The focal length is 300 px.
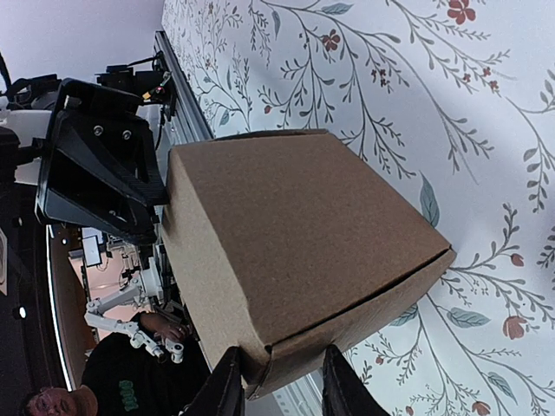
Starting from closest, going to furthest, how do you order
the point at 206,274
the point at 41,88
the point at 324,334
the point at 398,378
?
the point at 324,334 < the point at 206,274 < the point at 398,378 < the point at 41,88

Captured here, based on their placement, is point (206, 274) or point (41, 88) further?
point (41, 88)

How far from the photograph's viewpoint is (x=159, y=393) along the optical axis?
853 mm

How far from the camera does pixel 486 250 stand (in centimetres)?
10.8

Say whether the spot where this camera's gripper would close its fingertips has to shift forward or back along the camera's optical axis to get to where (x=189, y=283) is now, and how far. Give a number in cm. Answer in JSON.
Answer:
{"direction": "forward", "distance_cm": 3.5}

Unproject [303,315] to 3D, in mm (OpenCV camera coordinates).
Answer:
(7, 32, 82)

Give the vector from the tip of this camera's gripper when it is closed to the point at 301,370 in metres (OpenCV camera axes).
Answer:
(0.007, 0.008, 0.005)

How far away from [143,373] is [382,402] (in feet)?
3.399

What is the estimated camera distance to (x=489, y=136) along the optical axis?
100mm

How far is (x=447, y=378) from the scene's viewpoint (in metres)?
0.128

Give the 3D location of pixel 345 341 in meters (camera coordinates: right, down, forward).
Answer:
(0.025, 0.051, 0.103)

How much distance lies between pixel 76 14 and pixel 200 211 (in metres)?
0.750

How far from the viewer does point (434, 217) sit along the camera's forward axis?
13.1cm

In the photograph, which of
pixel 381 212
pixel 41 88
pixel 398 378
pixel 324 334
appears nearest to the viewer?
pixel 324 334

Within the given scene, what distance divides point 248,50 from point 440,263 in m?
0.243

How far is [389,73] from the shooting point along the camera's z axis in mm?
136

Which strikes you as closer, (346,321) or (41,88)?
(346,321)

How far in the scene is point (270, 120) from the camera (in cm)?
24.1

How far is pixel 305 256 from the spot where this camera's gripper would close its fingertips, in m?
0.037

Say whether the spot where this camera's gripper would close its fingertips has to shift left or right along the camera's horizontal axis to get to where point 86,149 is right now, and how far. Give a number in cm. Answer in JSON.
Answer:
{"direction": "left", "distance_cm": 10.2}

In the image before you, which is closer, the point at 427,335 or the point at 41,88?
the point at 427,335

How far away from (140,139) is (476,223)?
191 millimetres

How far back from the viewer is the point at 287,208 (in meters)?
0.116

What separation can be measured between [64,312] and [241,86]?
417.5 cm

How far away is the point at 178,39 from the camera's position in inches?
17.93

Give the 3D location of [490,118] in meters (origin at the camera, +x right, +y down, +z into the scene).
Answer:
(0.088, -0.037, 0.098)

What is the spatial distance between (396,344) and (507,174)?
120mm
